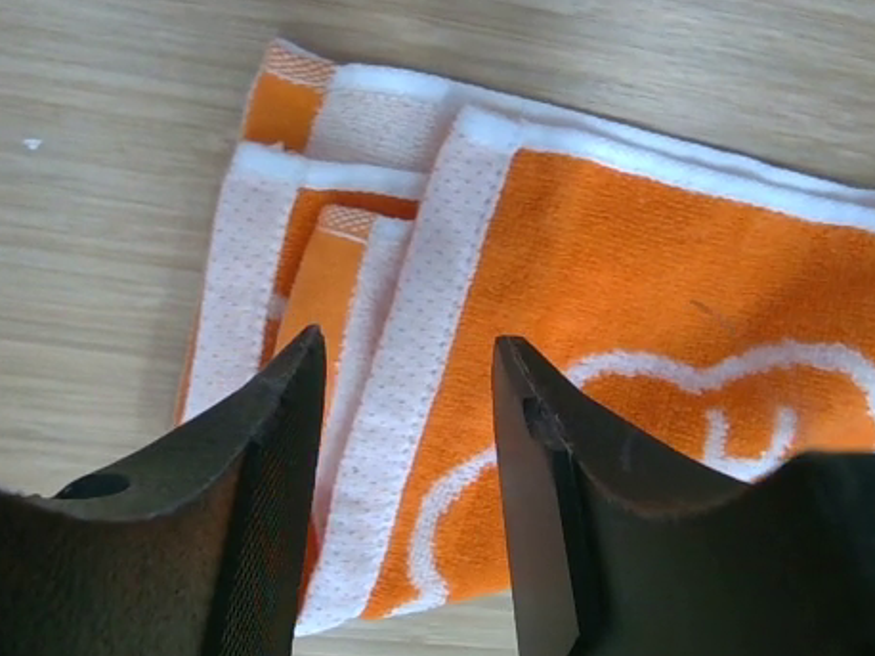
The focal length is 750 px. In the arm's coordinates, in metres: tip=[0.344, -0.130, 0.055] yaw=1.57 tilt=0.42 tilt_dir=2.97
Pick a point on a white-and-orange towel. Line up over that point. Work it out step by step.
White-and-orange towel: pixel (759, 310)
Where the gripper would land: (406, 281)
Gap right in the picture ≈ 0.092 m
Gap up in the picture ≈ -0.015 m
Picture right, in the arm's axes = (cos(yaw), sin(yaw)) = (cos(1.57), sin(1.57)) = (0.001, 1.000)
Picture up, in the arm's axes = (-sin(yaw), cos(yaw)) = (-1.000, 0.001)
Move = gap right · picture right + gap up · picture up = 0.092 · (0.001, 1.000) + (-0.015) · (-1.000, 0.001) = (0.015, 0.092) m
Goal = tip + move = (0.344, -0.130) + (0.015, 0.092) = (0.359, -0.038) m
Length of the move = √(0.015² + 0.092²) = 0.093 m
Lined up already (within 0.02 m)? 0.093 ≥ 0.02, so no
